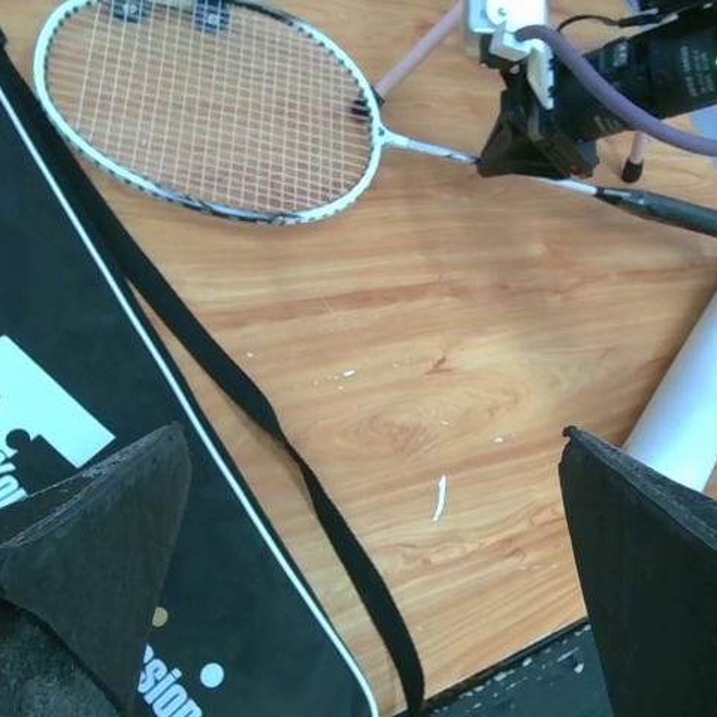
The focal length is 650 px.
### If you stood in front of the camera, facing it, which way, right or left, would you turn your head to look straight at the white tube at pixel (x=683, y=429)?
left

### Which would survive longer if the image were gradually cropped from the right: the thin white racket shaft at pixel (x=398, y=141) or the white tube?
the thin white racket shaft

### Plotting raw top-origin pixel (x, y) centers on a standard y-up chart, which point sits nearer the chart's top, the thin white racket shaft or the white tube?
the white tube

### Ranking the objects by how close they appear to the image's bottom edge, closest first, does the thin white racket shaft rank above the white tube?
no

